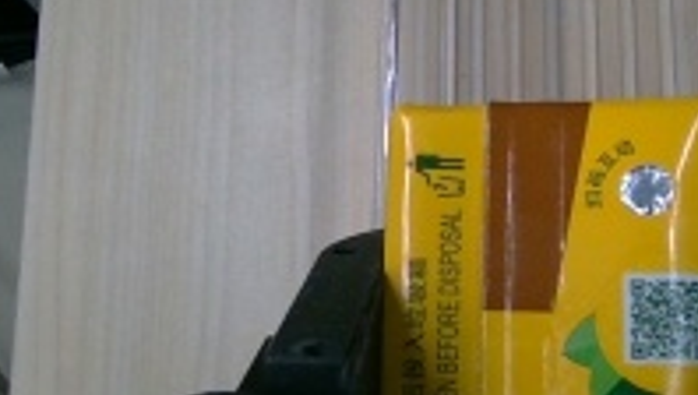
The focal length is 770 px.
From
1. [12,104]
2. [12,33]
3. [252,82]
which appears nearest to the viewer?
[252,82]

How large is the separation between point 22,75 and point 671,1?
0.289 metres

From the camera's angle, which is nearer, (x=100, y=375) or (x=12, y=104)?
(x=100, y=375)

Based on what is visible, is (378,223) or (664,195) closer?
(664,195)

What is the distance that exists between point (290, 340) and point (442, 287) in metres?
0.015

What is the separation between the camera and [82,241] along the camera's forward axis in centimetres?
22.6

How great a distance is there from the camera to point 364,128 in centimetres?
21.5

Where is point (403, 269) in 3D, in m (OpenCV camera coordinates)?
(0.005, 0.007, 0.074)

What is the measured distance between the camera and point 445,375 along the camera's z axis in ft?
0.229

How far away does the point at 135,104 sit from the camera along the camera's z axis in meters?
0.232

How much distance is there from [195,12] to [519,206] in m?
0.182

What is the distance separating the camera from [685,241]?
68 mm

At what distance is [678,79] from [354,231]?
0.317 feet

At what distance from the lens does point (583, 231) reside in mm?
70

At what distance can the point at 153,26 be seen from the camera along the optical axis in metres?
0.237

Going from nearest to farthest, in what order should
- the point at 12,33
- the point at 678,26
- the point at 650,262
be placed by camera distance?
the point at 650,262
the point at 678,26
the point at 12,33

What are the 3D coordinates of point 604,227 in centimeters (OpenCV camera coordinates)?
(2.4, 0.3, 6.9)

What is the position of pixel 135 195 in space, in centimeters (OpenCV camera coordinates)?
(-5.8, 0.0, 22.6)

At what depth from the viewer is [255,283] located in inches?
8.34

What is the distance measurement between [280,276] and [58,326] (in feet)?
0.208

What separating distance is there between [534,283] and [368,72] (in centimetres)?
15.5

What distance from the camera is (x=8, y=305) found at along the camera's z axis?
33.2cm

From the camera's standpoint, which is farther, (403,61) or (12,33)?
(12,33)
